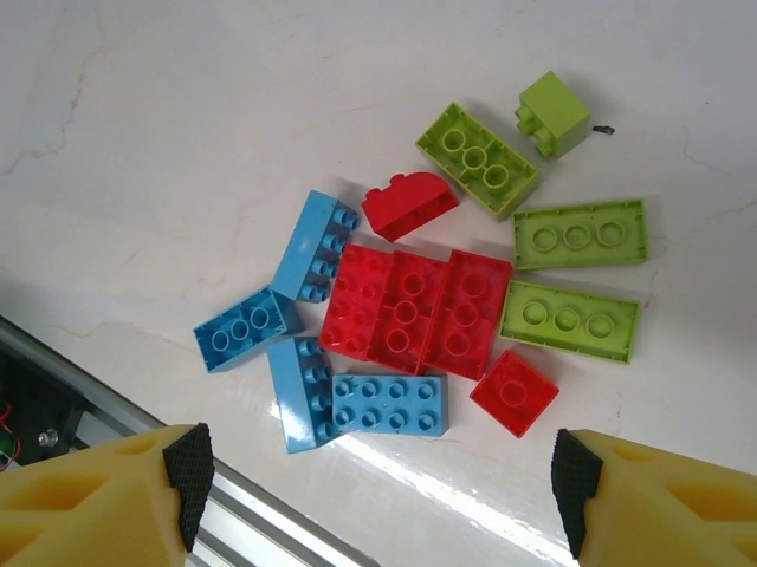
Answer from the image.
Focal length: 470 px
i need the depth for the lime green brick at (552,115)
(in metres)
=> roughly 0.230 metres
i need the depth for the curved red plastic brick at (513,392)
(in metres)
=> roughly 0.232 metres
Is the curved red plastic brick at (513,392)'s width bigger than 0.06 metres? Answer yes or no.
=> no
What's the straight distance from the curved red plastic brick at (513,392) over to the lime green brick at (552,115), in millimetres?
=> roughly 140 millimetres
